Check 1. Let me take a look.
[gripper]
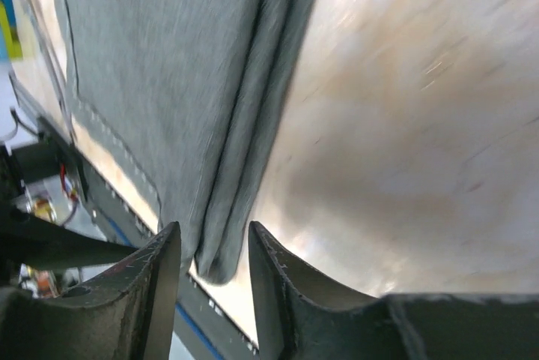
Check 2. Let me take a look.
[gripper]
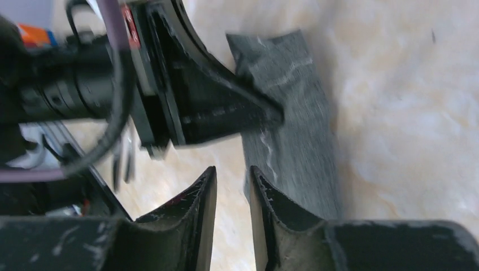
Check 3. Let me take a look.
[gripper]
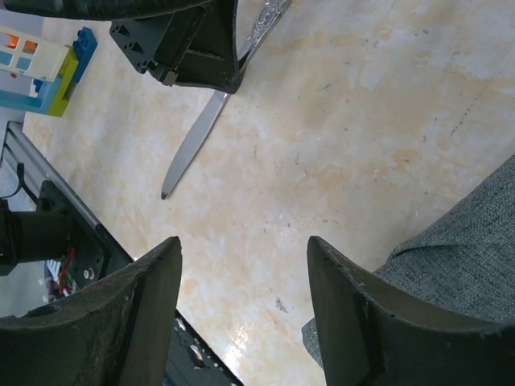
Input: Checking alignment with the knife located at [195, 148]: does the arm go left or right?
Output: left
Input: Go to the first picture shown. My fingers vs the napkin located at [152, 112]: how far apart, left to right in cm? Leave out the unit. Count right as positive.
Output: -5
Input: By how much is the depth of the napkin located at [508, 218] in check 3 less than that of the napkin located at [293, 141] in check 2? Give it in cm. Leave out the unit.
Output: 5
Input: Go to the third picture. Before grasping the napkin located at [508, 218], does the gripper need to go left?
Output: no
